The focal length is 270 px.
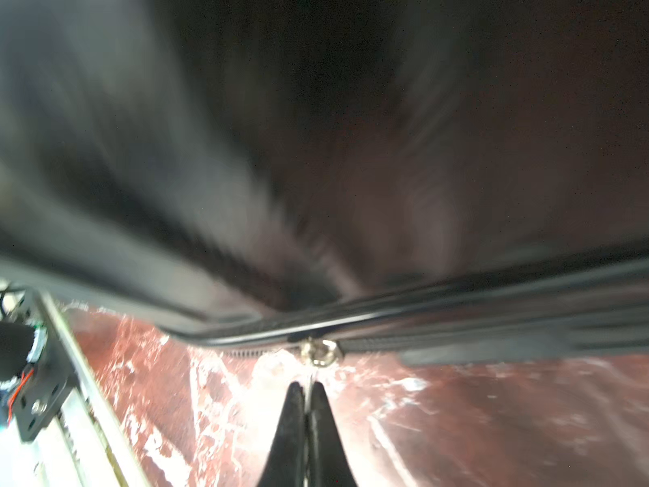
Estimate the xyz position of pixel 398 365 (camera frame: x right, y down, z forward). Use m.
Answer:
(0.046, 0.073, 0.180)

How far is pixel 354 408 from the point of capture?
179 millimetres

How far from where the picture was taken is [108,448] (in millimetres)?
232

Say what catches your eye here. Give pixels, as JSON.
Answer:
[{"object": "zippers", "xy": [316, 352]}]

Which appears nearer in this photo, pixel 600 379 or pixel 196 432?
pixel 600 379

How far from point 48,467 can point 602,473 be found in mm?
417

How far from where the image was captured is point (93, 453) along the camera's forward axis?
23.4 centimetres

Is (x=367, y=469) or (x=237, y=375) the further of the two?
(x=237, y=375)

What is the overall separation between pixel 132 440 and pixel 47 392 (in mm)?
135

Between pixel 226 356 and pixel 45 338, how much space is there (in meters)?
0.269

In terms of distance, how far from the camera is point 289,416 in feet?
0.251

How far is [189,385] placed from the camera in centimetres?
22.7

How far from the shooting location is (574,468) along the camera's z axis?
14.0cm

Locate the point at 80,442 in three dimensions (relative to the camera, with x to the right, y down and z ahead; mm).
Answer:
(-233, 177, 244)

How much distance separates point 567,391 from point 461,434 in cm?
5.7

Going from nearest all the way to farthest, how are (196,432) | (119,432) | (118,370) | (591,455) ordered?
(591,455) < (196,432) < (119,432) < (118,370)

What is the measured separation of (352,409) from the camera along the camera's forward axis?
7.07 inches

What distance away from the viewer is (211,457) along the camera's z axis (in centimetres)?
19.8
